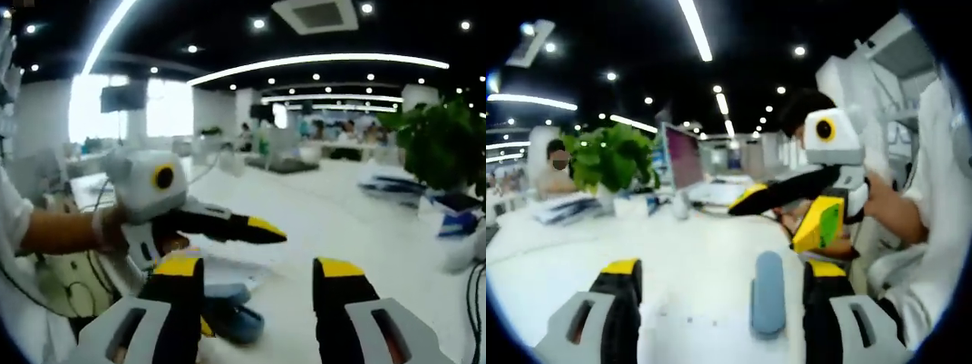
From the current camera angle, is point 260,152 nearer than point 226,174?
No

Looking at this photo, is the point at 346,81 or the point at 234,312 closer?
the point at 234,312

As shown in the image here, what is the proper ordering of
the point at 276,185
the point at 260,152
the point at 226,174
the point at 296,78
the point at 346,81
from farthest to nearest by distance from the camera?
the point at 296,78 → the point at 346,81 → the point at 260,152 → the point at 226,174 → the point at 276,185

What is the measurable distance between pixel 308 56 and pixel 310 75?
63.82 inches

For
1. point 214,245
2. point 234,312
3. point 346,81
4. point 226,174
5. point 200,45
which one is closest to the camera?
point 234,312

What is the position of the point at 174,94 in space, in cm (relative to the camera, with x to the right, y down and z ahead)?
(-191.4, -236.9, 467.2)

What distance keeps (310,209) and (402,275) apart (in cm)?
25.4

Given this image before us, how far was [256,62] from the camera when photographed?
3.95 meters

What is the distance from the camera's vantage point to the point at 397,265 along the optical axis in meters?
0.18

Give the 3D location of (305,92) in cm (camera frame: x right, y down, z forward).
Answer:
(182.5, -264.9, 507.6)

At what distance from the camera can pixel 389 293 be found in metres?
0.14

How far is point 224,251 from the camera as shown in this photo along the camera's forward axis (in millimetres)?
265

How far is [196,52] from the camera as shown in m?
3.58

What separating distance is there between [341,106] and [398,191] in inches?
211.30

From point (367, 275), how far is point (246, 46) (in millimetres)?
4374

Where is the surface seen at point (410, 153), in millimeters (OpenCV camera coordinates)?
(373, -59, 305)

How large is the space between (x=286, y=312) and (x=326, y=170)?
75.8cm

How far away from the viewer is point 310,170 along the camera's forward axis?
0.81m

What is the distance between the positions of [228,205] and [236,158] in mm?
394

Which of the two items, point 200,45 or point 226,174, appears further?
point 200,45

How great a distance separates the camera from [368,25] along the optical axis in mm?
1835

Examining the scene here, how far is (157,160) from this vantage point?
175mm

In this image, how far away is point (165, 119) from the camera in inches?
180.19
